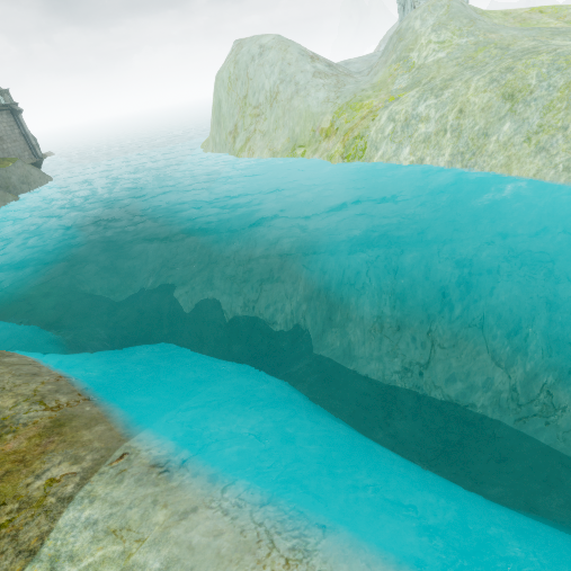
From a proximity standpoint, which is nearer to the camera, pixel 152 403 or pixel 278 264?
pixel 152 403

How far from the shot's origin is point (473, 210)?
14.0m

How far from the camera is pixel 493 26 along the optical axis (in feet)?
64.9

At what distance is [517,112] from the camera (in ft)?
45.9

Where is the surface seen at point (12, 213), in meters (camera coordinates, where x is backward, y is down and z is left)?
(-30.63, -5.94, 21.83)

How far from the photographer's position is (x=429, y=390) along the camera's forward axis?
526 inches

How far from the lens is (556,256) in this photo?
36.1 ft

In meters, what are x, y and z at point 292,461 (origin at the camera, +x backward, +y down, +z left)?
(-6.13, 2.86, -0.14)

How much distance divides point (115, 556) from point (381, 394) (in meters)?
10.6

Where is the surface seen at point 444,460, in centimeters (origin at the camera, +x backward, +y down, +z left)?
(-1155, 555, -511)

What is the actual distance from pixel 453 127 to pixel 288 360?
14.1 meters

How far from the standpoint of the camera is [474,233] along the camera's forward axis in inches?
527

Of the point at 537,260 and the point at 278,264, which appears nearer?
the point at 537,260

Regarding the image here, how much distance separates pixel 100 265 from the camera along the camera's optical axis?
30753 millimetres

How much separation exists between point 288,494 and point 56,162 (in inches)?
3105

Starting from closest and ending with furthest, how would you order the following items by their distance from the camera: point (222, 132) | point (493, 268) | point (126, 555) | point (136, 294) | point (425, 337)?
point (126, 555) < point (493, 268) < point (425, 337) < point (136, 294) < point (222, 132)

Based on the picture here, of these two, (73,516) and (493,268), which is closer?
(73,516)

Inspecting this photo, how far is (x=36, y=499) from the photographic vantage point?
547 cm

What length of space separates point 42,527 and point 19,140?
4412cm

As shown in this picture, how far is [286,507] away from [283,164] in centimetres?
2297

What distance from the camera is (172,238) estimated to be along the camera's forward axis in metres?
30.1

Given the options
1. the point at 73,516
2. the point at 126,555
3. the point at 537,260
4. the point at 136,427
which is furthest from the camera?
the point at 537,260

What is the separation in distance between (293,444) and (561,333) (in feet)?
29.6
